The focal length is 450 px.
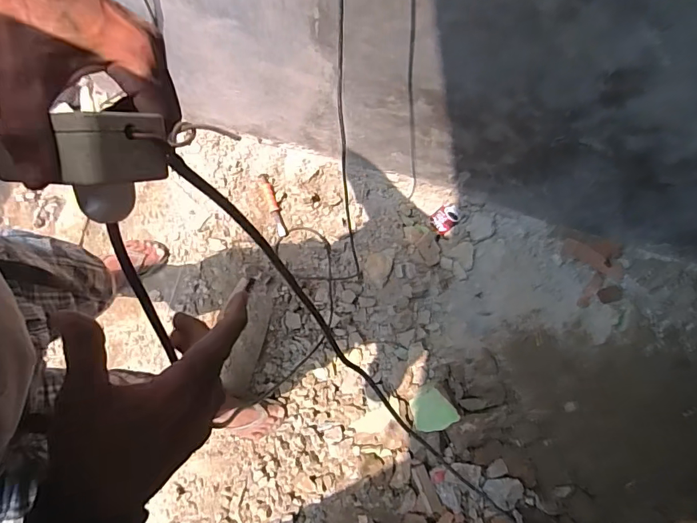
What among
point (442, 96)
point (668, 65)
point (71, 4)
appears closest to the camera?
point (71, 4)

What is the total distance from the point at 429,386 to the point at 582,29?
98.3 centimetres

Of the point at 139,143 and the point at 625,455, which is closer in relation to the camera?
the point at 139,143

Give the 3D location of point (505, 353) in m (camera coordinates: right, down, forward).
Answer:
(0.462, 0.270, 1.334)

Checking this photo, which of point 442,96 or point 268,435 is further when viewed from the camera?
point 268,435

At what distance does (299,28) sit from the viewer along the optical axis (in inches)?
33.67

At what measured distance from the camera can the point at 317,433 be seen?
130.2 centimetres

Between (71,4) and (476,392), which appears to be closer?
(71,4)

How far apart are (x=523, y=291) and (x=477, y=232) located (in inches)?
8.79

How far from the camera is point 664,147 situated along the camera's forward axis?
87.7 centimetres

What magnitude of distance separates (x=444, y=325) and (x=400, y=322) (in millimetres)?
133

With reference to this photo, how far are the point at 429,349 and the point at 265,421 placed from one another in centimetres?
51.3

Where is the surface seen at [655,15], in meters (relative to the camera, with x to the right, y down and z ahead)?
(0.421, -0.337, 0.620)

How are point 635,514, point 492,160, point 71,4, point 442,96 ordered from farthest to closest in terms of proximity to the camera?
point 635,514
point 492,160
point 442,96
point 71,4

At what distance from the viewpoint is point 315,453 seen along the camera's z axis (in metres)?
1.294

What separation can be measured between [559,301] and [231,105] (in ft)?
3.555

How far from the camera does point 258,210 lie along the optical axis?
1.380m

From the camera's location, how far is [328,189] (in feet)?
4.589

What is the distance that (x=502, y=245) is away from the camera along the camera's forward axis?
1363 mm

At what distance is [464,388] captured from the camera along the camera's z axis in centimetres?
134.1

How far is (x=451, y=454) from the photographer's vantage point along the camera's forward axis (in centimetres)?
132.6

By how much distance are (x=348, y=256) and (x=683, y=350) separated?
993 millimetres

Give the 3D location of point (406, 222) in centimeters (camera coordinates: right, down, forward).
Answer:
(17.9, -12.1, 140.1)
